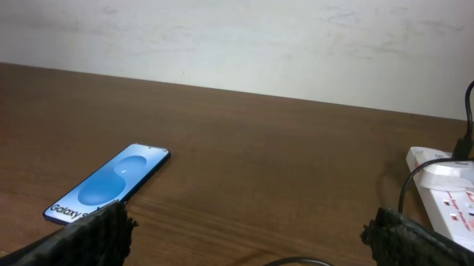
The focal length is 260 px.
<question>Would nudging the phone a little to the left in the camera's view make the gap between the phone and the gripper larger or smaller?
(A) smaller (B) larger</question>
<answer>B</answer>
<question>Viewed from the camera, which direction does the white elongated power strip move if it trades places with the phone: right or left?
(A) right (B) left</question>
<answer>B</answer>
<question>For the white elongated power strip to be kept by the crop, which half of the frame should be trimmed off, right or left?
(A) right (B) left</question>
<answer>B</answer>
